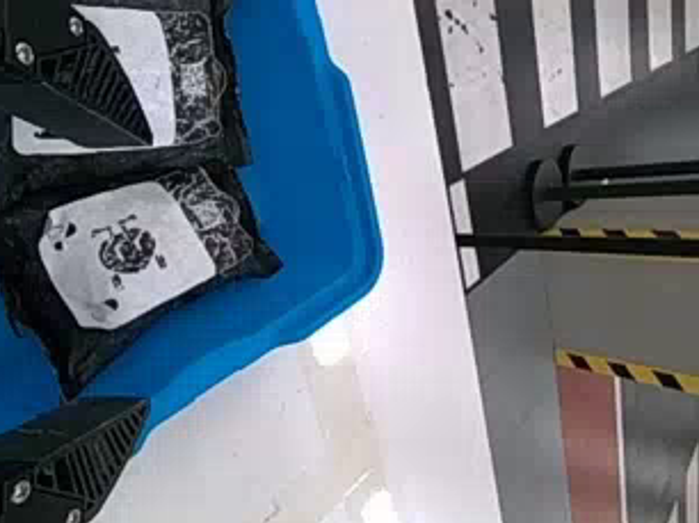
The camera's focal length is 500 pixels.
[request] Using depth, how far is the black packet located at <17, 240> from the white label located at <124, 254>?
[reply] 4.0 centimetres
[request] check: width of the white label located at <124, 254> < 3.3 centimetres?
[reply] no
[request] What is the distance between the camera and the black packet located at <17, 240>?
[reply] 19.3 centimetres
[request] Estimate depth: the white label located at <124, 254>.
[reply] 21.2 centimetres
